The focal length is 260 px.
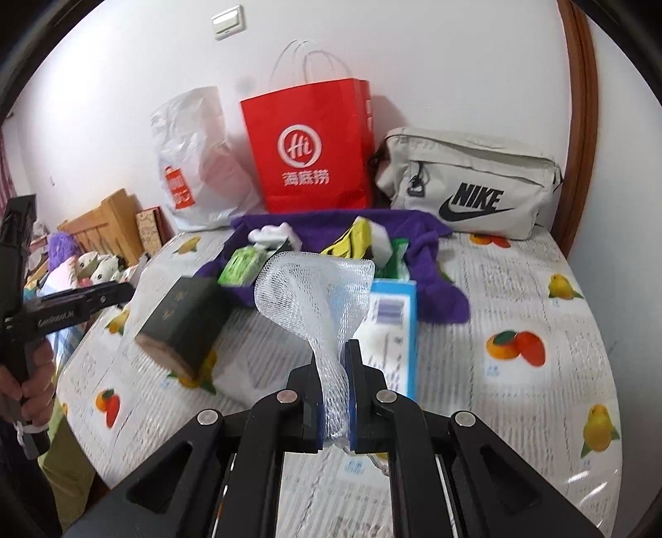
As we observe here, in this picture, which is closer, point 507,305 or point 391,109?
point 507,305

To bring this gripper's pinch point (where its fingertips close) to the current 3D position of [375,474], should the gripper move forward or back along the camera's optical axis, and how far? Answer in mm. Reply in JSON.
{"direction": "forward", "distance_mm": 40}

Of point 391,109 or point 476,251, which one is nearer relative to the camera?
point 476,251

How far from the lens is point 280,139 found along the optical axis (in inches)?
16.50

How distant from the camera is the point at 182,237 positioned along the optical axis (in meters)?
0.548

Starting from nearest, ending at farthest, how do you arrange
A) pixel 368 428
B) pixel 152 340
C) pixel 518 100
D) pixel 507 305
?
pixel 368 428, pixel 152 340, pixel 507 305, pixel 518 100

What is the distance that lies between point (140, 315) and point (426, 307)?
0.459 metres

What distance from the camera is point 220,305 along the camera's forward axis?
308 millimetres

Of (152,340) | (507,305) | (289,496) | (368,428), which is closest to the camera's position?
(368,428)

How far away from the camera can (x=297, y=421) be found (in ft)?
0.229

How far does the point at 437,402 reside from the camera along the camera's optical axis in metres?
0.214

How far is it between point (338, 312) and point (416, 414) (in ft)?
0.243

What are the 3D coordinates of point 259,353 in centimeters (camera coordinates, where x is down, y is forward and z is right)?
(8.5, 28.4, -9.1)

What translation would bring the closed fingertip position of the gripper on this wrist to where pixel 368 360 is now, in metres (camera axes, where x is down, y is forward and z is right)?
(0.028, 0.069, 0.025)

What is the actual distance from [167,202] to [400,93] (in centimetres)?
59.0

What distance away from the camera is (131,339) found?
30.9 centimetres

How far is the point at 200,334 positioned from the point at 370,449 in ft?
0.888

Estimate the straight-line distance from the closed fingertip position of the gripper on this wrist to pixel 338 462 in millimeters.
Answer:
132

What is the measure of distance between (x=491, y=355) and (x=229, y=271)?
36.3 centimetres

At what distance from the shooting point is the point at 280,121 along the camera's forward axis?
1.292 ft

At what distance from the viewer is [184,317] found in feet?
0.833

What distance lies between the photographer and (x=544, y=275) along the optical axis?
318 millimetres

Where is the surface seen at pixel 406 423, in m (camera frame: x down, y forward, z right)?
(0.040, 0.061, 0.020)

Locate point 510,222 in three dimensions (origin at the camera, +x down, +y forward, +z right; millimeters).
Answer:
(-106, 373, 314)

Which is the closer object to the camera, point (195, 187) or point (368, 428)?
point (368, 428)

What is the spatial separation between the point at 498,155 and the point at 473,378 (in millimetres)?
364

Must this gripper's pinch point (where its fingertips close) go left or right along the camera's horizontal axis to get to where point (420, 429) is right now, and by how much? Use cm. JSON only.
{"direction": "right", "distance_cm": 2.2}
